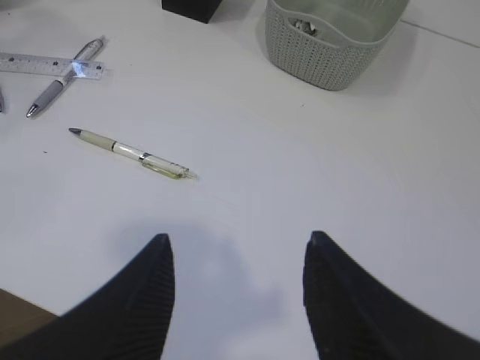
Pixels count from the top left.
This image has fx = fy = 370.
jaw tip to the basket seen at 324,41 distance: 35.7 cm
